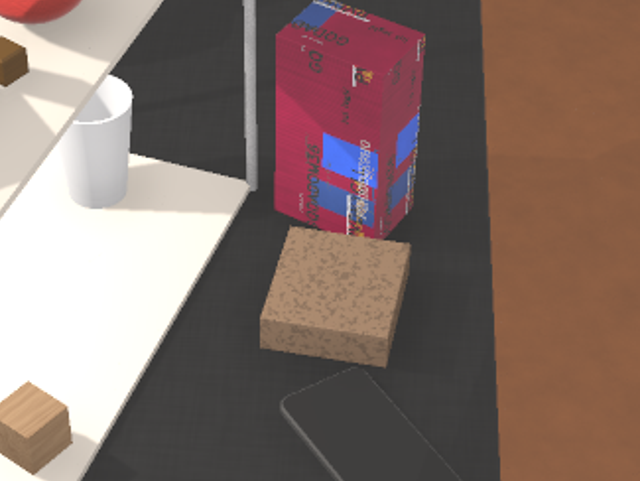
depth from camera for the box located at (347, 119)
Report lengths in centimeters. Tell me briefly. Answer: 126 centimeters from the camera.
Who's farther from the camera here, point (221, 290) or point (30, 129)? Tell me briefly. Answer: Point (221, 290).
Tell me the distance from the viewpoint to point (381, 436). Report lengths in centimeters. Tell me briefly. Answer: Close to 117 centimeters.
What's the distance to point (601, 385) from the camera position in centimeters? Answer in a sentence. Answer: It's roughly 229 centimeters from the lens.
Which is further off, point (530, 162) or point (304, 338)? Answer in a sentence. Answer: I'd go with point (530, 162).
I want to know how far point (83, 306) is from the camera. Report lengths in centimeters. Tell me briefly. Answer: About 126 centimeters.
Point (83, 306) to point (601, 385), how far in centimeters? Tell me briefly. Answer: Roughly 119 centimeters.
